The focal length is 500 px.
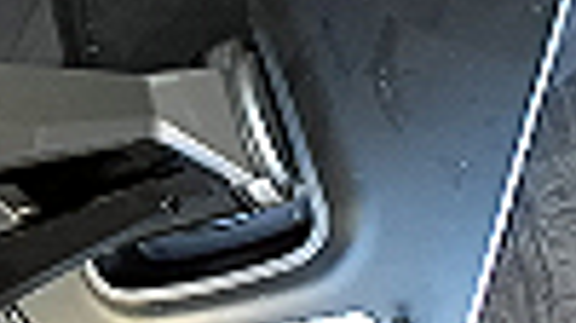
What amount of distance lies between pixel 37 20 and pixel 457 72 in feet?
1.262

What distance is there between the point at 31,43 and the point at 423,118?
37.0 cm

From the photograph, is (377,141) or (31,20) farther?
(31,20)

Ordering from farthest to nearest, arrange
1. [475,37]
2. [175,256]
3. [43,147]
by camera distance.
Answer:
[175,256] → [475,37] → [43,147]

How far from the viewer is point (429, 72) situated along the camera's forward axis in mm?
388

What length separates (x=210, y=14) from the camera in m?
0.451

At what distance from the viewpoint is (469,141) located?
0.384m

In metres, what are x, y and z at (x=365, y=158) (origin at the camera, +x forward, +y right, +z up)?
(0.399, 0.058, 0.003)

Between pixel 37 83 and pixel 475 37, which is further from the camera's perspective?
pixel 475 37

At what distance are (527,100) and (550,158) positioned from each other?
32.1cm

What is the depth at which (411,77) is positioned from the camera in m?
0.391

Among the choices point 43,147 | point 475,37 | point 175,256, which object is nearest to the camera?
point 43,147

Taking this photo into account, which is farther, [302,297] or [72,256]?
[302,297]

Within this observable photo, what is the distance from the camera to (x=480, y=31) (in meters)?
0.381

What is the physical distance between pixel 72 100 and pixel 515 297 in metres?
0.649

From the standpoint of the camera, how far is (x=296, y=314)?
0.411 m

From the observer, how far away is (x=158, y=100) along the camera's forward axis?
0.254 m

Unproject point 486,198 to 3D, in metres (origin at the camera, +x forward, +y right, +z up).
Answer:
(0.382, 0.139, -0.026)

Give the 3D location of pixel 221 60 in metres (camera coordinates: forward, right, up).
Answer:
(0.341, -0.046, 0.069)

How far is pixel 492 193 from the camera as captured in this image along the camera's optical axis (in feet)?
1.251

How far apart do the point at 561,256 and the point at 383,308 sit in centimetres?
37.5

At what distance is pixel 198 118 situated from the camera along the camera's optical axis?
0.928 feet

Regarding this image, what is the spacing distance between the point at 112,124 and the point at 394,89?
0.243 metres
